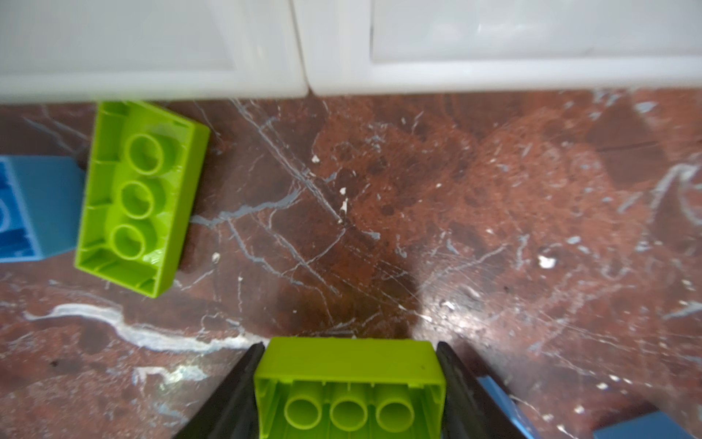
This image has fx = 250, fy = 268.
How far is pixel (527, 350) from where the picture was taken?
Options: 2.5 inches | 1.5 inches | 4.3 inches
4.3 inches
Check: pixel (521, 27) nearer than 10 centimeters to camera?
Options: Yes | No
Yes
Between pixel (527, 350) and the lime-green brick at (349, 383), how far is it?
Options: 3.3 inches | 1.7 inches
3.3 inches
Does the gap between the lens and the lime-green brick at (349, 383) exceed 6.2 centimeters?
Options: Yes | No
Yes
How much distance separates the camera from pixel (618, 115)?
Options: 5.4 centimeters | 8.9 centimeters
8.9 centimeters
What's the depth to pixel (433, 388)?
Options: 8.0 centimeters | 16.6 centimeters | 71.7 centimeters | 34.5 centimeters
8.0 centimeters
